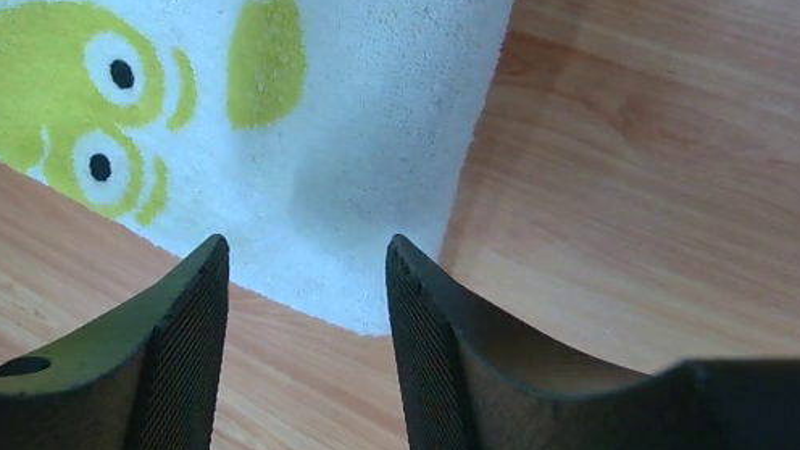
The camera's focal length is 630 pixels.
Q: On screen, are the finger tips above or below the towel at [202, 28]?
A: below
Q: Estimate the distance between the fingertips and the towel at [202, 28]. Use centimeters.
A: 6.5cm
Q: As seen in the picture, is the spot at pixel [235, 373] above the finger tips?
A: no
